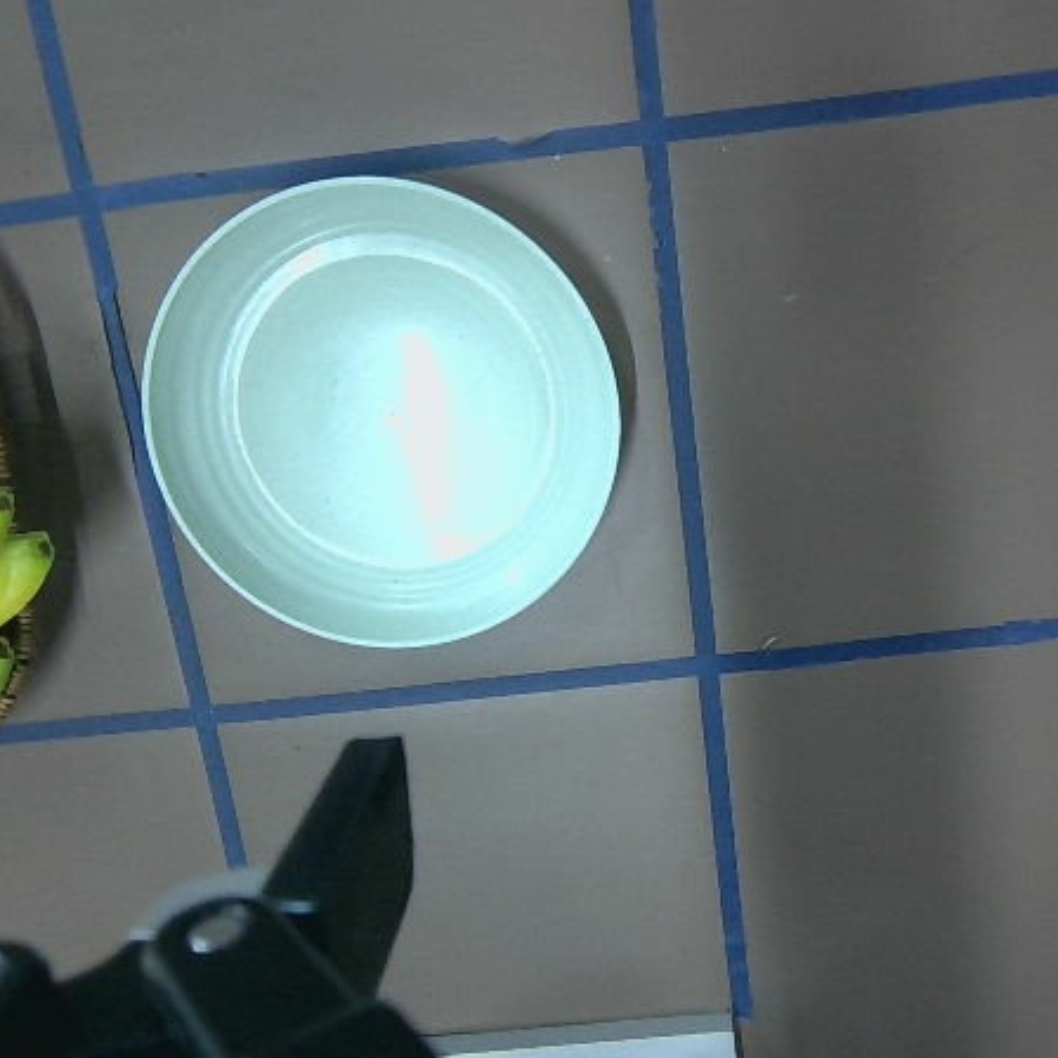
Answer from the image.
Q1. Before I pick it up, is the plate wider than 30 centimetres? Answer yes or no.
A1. No

